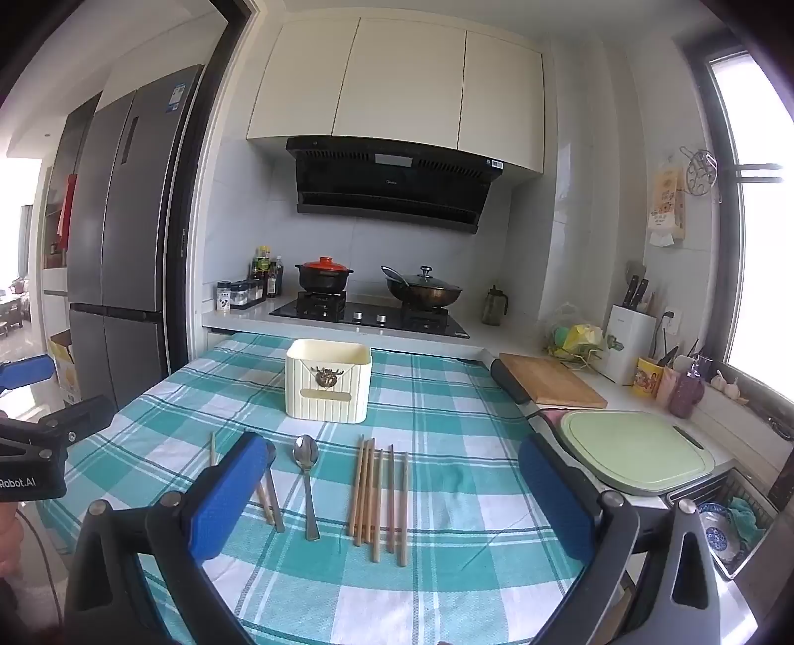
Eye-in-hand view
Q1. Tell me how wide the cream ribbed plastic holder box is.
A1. 0.156 m

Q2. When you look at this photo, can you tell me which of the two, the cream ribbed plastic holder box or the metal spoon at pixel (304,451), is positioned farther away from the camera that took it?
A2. the cream ribbed plastic holder box

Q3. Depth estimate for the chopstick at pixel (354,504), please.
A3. 0.367 m

